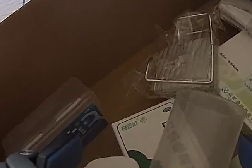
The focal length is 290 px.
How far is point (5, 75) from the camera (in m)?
0.18
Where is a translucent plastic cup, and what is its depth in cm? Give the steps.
Position in the image: (193, 142)
Opposite edges: (162, 133), (232, 158)
Size in pixels = sqrt((232 - 162)**2 + (158 - 133)**2) = 74 px
Physical size ~ 5.2 cm
Depth = focal length * physical size / size in pixels = 290 * 5.2 / 74 = 20.4 cm
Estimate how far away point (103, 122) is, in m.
0.24
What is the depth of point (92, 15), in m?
0.21
